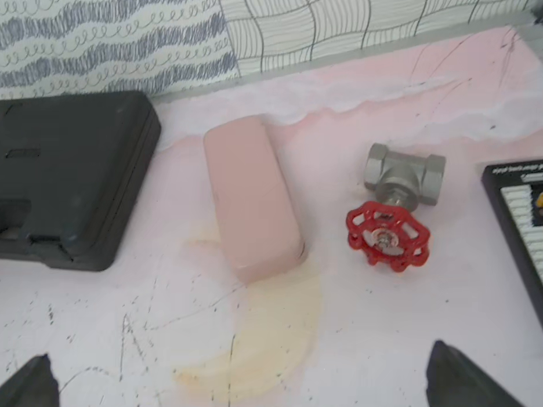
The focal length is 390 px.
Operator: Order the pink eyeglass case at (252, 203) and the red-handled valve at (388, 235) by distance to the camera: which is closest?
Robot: red-handled valve
